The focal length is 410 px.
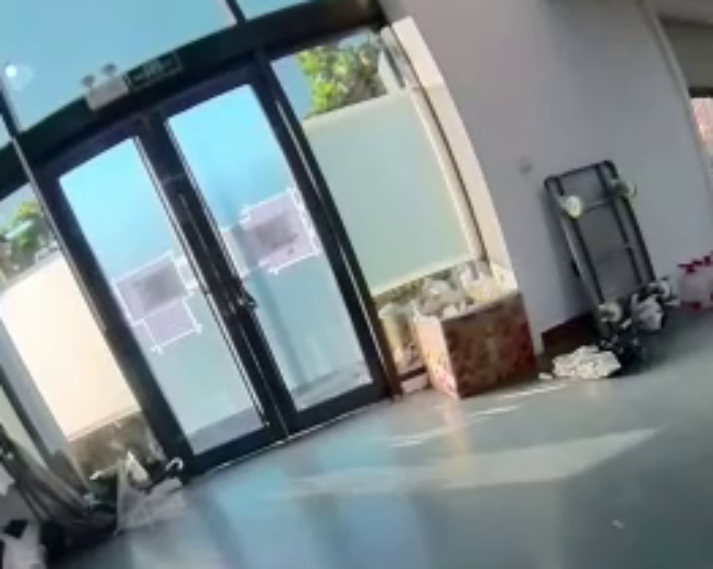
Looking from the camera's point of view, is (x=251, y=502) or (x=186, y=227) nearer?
(x=251, y=502)

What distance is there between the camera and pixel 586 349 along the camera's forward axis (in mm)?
2335

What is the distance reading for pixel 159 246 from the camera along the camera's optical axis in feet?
8.34

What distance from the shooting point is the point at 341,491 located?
1.79m

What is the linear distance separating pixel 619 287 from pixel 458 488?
206.8 centimetres

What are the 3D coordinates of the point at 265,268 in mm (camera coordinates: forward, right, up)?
(2707, -580, 119)

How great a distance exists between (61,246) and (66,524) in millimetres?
1837

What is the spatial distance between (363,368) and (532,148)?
6.144 ft

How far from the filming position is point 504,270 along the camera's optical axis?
290.6 centimetres

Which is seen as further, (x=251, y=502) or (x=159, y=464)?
(x=159, y=464)

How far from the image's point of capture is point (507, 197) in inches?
111.56

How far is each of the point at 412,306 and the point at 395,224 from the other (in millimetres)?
567

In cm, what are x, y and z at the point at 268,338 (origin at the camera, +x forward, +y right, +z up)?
(269.5, -57.7, -34.4)

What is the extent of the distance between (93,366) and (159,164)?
1.42 m

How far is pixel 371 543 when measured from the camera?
1.34m

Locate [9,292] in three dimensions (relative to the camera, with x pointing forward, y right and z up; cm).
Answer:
(228.7, -233.5, 12.1)

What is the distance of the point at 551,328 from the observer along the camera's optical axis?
2883mm

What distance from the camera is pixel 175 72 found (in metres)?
2.56

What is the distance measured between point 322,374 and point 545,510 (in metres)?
1.79

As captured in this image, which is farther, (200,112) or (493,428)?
(200,112)

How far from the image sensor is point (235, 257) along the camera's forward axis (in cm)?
265.9
